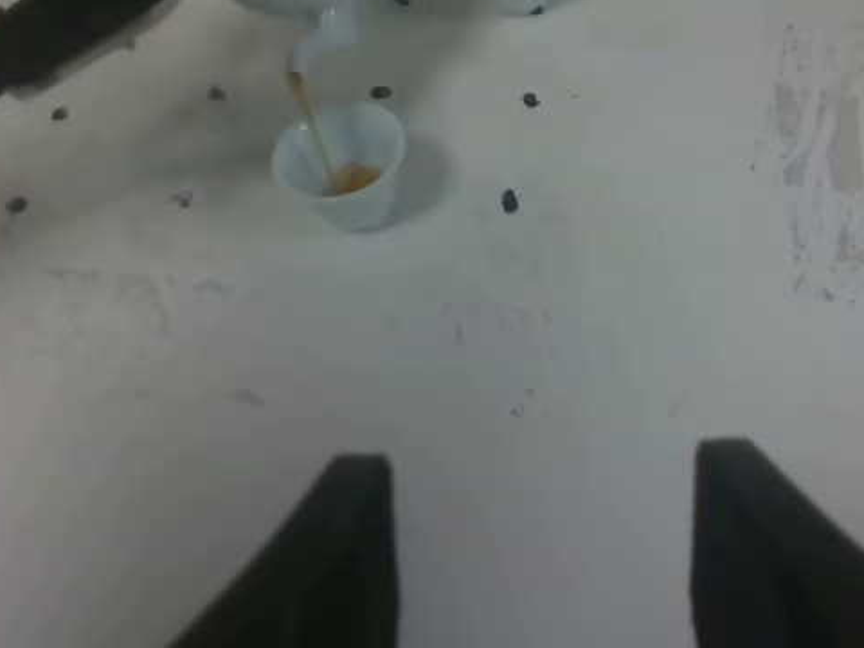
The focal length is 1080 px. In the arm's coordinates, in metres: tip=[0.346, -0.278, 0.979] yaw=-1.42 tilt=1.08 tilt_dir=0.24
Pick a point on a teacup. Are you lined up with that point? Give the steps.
Teacup: at (342, 157)
Where the gripper would land if lowered straight down: below the picture
Offset right in the picture: about -0.112 m
Offset up in the picture: about 0.280 m
Picture right, in the arm's axes = (cos(yaw), sin(yaw)) = (cos(-1.42), sin(-1.42)) = (0.150, -0.989)
Picture up, in the arm's axes = (-sin(yaw), cos(yaw)) = (0.989, 0.150)
Move = offset right * picture right + offset up * picture up = -0.112 * (0.150, -0.989) + 0.280 * (0.989, 0.150) = (0.260, 0.153) m
New position = tip + move = (0.346, -0.278) + (0.260, 0.153) = (0.606, -0.125) m
Length of the move = sqrt(0.260^2 + 0.153^2) = 0.302 m
Lined up (within 0.02 m)? 0.302 >= 0.02, so no
